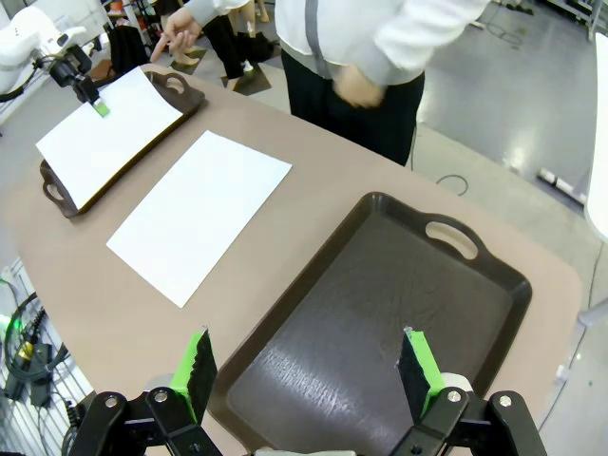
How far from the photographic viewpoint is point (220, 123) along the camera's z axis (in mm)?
614

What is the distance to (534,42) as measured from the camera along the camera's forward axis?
6.497 feet

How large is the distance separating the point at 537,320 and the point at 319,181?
373mm

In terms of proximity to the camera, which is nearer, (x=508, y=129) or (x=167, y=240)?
(x=167, y=240)

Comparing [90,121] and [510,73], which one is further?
[510,73]

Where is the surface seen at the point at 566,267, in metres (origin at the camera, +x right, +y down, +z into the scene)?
(0.377, 0.041, 0.383)

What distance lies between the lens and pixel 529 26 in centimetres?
210.6

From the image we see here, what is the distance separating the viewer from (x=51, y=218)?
58.2 centimetres

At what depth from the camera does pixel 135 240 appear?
52.2cm

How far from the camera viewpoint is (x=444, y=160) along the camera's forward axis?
1620mm

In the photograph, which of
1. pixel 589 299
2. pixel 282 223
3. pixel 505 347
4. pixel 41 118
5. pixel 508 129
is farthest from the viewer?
pixel 41 118

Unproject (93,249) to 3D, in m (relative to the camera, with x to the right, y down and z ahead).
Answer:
(-0.356, 0.019, 0.530)

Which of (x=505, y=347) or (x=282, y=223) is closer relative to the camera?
(x=505, y=347)

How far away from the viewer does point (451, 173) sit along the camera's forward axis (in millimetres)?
1573

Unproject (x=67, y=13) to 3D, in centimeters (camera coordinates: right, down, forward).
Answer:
(-219.6, -214.1, 223.8)

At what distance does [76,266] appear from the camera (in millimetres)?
517

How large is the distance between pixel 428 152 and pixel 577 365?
49.08 inches

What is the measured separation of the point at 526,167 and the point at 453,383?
1.838 meters

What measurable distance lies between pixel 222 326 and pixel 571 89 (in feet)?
8.555

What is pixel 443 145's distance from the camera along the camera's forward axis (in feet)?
5.451

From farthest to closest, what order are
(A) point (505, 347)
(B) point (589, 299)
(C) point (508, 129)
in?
1. (C) point (508, 129)
2. (B) point (589, 299)
3. (A) point (505, 347)

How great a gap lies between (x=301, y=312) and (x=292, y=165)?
236 millimetres

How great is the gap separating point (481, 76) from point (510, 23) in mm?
1047
